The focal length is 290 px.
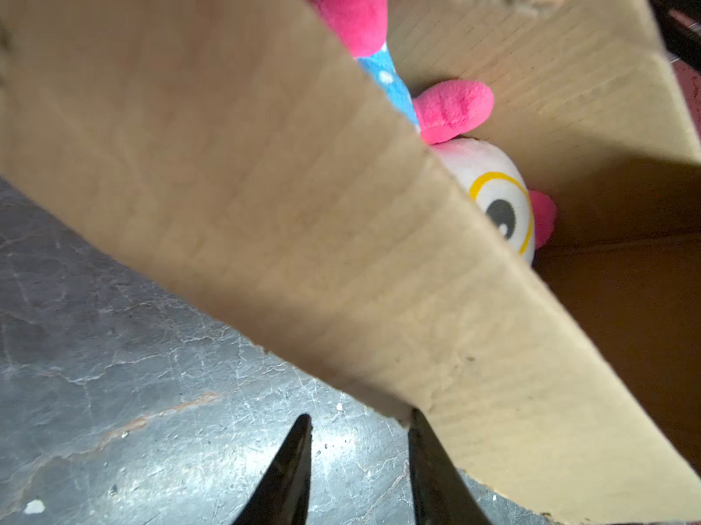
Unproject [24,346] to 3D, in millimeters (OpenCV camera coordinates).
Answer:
(-150, 36, 142)

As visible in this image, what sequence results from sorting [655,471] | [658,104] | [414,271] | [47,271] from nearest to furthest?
1. [414,271]
2. [655,471]
3. [658,104]
4. [47,271]

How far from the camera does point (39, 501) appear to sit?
0.463ft

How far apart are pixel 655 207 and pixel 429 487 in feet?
0.630

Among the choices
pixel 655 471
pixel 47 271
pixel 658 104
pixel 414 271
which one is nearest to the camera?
pixel 414 271

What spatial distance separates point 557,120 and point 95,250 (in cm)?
24.4

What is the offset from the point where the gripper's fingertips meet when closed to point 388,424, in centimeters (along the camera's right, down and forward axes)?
(2.8, 6.7, 13.6)

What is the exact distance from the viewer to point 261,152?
0.051 meters

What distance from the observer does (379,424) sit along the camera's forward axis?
226mm

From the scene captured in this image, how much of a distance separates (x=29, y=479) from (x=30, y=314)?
0.070 m

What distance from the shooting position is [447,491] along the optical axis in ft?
0.206

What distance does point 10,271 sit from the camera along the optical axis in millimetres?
142

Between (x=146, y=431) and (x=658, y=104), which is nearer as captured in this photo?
(x=658, y=104)

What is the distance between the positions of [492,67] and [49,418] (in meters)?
0.261

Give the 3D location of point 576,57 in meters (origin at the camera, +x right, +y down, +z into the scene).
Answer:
(0.095, -0.081, 0.120)

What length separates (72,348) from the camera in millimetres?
150

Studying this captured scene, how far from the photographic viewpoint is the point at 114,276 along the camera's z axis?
0.159 m

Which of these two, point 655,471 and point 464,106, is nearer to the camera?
point 655,471

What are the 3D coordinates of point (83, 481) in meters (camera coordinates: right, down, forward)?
(-0.129, 0.099, 0.148)

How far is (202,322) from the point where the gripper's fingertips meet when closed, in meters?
0.122

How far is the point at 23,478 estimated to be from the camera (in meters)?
0.139

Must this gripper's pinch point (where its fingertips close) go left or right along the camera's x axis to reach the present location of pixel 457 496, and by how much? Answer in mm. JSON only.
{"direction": "right", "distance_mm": 20}

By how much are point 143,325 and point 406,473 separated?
0.694 ft

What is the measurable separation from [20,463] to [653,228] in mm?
344

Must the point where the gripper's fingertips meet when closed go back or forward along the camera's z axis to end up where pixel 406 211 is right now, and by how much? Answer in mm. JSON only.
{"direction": "back", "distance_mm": 41}

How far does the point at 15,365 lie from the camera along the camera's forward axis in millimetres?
141

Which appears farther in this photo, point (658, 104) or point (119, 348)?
point (119, 348)
